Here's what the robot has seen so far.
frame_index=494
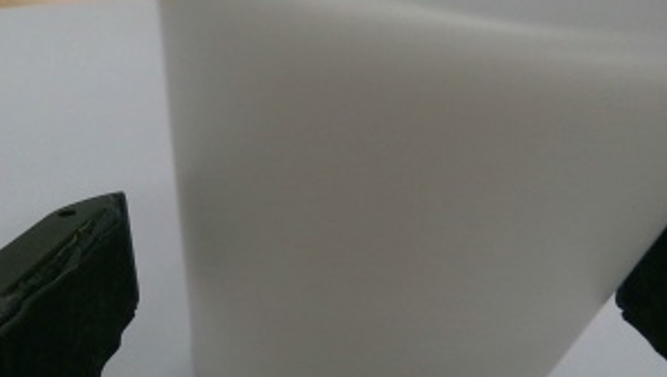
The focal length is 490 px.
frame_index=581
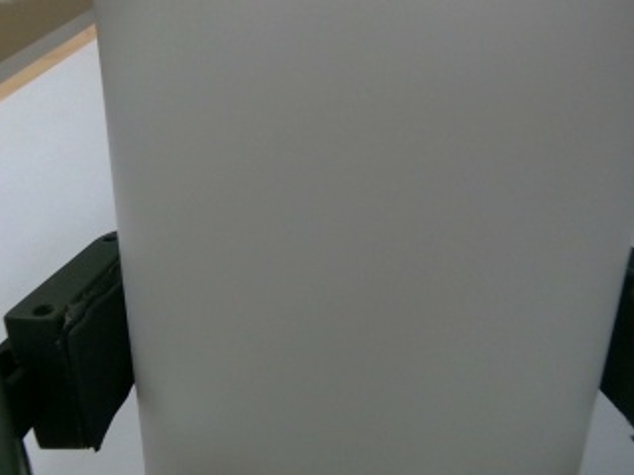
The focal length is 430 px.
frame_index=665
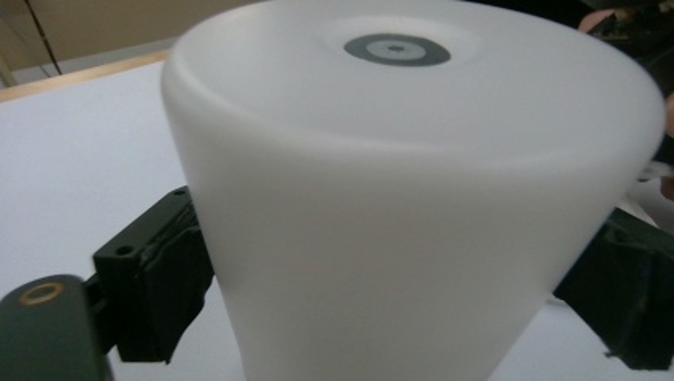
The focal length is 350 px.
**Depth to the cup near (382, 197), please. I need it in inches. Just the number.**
1.7

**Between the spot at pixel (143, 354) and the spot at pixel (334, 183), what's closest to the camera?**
spot at pixel (334, 183)

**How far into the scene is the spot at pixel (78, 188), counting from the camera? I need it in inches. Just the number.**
8.4

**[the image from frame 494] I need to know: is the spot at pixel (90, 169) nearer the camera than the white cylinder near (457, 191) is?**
no

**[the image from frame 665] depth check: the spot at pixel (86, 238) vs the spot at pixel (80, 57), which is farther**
spot at pixel (80, 57)

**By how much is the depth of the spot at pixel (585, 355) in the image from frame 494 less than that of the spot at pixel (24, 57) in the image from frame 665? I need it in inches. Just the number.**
40.9

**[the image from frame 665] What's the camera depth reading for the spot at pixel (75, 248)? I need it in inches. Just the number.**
7.0

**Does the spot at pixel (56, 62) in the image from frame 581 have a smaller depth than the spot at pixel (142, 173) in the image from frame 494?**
no

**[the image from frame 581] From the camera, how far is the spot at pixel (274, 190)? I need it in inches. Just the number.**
2.1

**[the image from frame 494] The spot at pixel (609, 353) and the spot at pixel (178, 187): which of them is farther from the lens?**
spot at pixel (178, 187)

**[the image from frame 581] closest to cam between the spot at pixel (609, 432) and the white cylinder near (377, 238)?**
white cylinder near (377, 238)

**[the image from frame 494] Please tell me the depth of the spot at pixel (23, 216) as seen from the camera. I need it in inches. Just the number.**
7.1

